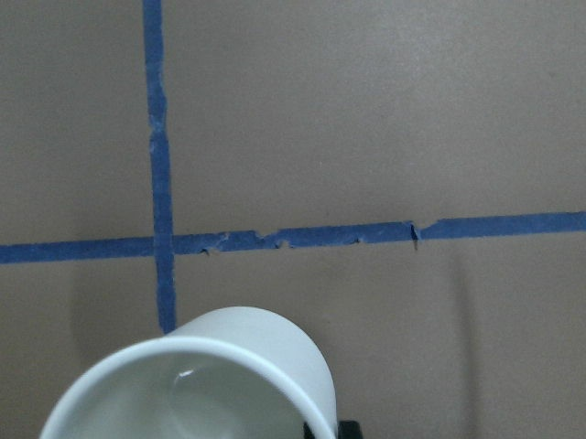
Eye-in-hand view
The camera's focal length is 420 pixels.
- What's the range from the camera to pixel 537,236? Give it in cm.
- 21.2 cm
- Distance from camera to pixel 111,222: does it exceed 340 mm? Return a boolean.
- false
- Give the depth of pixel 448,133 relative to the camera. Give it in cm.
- 21.2 cm
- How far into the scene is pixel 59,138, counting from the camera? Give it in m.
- 0.219 m
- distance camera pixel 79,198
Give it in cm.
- 21.7 cm
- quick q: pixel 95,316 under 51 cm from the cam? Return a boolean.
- true
